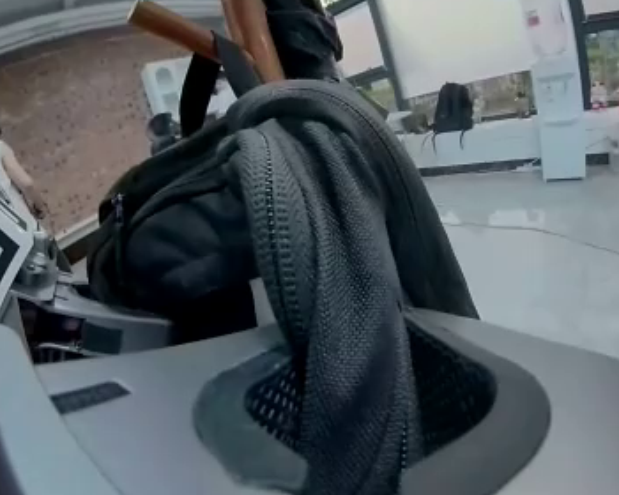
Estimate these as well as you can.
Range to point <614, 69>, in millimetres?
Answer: Point <614, 69> sits about 816 millimetres away.
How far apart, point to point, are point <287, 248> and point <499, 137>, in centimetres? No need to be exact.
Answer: Approximately 219 centimetres.
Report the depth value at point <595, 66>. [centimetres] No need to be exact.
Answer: I'd estimate 91 centimetres.
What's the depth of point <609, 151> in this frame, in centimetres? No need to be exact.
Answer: About 99 centimetres.
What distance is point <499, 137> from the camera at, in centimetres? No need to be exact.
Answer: 155 centimetres, roughly.
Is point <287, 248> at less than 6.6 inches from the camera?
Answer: yes
